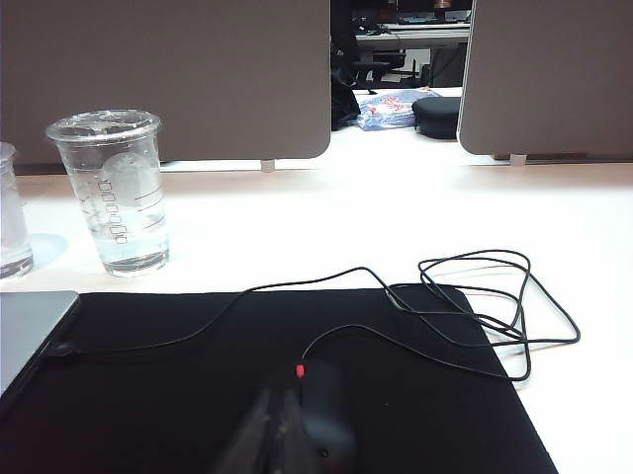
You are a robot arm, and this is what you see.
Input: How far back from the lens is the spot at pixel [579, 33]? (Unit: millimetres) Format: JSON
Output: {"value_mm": 629}
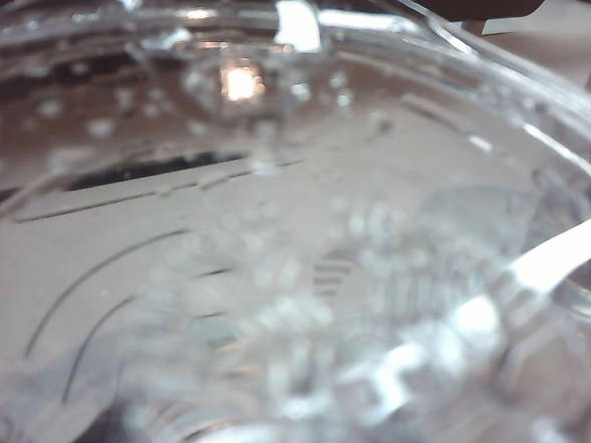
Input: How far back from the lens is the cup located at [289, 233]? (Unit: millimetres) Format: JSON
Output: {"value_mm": 224}
